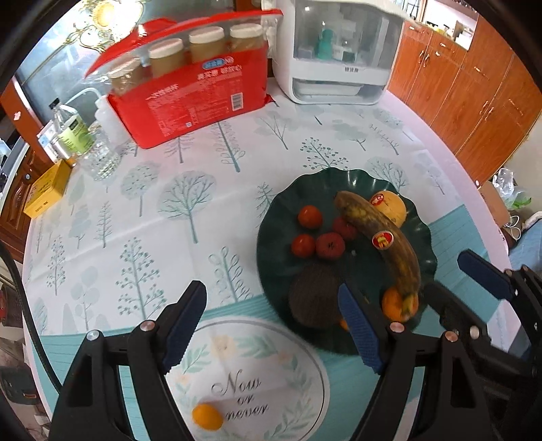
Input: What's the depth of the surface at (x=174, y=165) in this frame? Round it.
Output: 32 cm
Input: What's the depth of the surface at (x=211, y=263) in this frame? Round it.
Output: 25 cm
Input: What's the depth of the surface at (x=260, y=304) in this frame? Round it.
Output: 23 cm
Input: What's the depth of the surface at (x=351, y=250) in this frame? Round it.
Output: 25 cm
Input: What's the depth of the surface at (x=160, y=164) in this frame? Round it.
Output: 32 cm
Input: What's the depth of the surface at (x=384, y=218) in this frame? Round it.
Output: 20 cm
